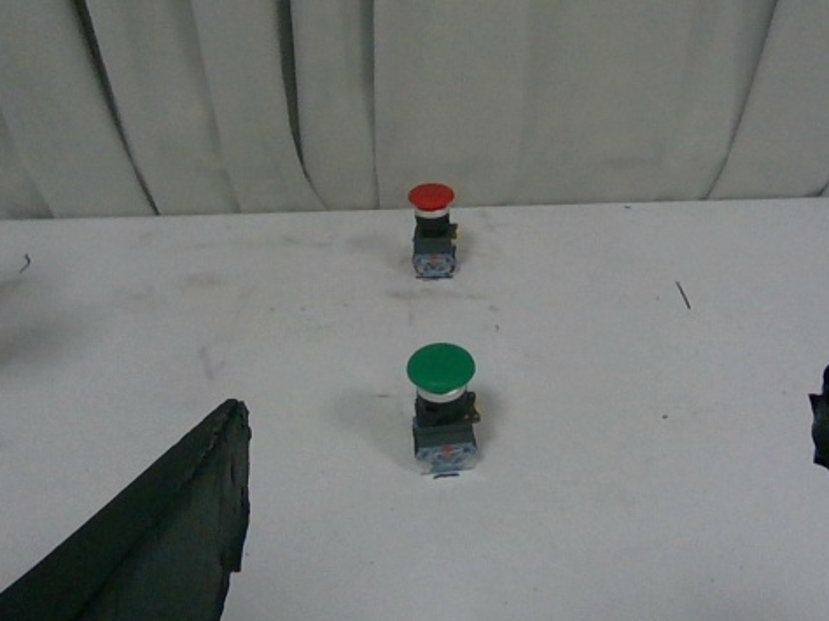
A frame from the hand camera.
> If depth keying removed only the more distant of the red-capped button at (432, 195) and the green button at (439, 368), would the green button at (439, 368) disappear from the picture?
no
> If the items were listed from top to bottom as they appear in the image, would the red-capped button at (432, 195) come before the green button at (439, 368)?
yes
> Scanning this photo from top to bottom, which do you reach first, the green button at (439, 368) or the red-capped button at (432, 195)?
the red-capped button
